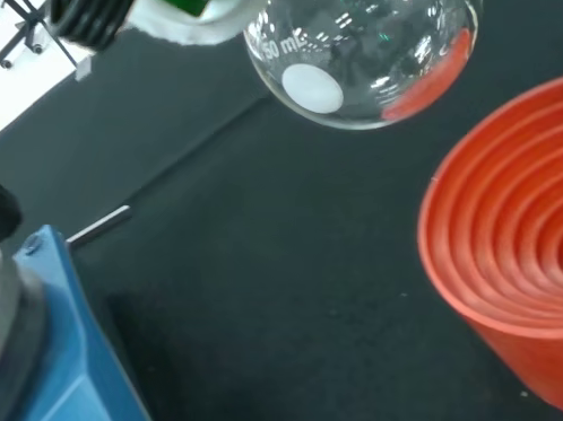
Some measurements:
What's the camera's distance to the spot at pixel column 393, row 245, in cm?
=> The camera is 30.0 centimeters from the spot at pixel column 393, row 245.
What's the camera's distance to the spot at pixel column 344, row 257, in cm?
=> The camera is 31.4 centimeters from the spot at pixel column 344, row 257.
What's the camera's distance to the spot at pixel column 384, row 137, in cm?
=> The camera is 35.0 centimeters from the spot at pixel column 384, row 137.
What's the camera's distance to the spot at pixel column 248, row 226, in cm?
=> The camera is 37.3 centimeters from the spot at pixel column 248, row 226.
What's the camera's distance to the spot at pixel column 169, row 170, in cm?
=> The camera is 46.8 centimeters from the spot at pixel column 169, row 170.
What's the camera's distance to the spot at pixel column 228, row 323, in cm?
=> The camera is 33.3 centimeters from the spot at pixel column 228, row 323.
